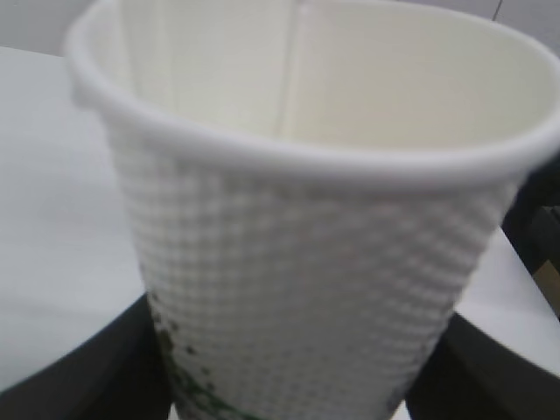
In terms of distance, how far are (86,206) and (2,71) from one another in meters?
0.275

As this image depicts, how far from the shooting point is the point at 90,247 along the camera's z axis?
28.2 cm

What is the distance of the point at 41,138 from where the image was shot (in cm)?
38.0

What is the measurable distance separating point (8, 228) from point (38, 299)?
0.069 meters

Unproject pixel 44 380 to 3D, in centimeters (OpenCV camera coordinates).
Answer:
(-3.5, 2.7, 6.5)

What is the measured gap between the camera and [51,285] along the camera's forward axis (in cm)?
25.0

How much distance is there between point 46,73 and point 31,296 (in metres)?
0.345

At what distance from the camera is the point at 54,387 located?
0.207 feet

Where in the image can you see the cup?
(324, 289)

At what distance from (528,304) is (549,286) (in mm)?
33

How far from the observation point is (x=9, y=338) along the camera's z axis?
0.709 ft

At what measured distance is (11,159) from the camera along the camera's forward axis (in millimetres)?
346

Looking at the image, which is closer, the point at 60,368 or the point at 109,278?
the point at 60,368

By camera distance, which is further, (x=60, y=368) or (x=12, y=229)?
(x=12, y=229)

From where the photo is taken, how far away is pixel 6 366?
20.4cm

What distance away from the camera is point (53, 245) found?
278mm

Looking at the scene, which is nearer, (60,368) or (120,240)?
(60,368)

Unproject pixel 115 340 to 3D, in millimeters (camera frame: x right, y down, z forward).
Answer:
(-28, 25, 75)
